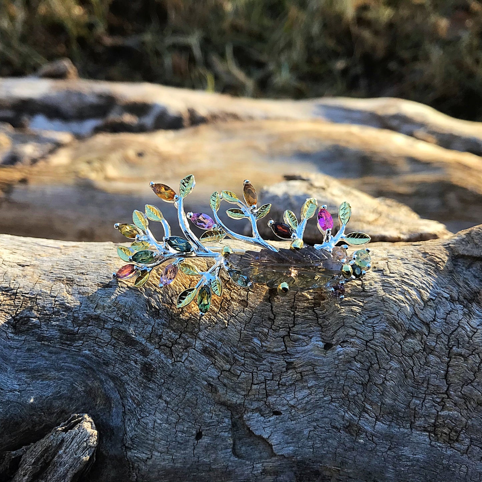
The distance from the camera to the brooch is 18 centimetres.
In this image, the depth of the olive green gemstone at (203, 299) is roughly 17 centimetres.
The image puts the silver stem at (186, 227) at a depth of 18 centimetres.
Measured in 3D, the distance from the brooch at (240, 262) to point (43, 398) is 6 centimetres.
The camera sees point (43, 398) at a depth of 16 centimetres.
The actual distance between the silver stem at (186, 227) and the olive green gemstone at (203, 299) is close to 2 centimetres.
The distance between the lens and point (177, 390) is 16 centimetres.
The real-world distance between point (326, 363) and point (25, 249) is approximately 9 centimetres.
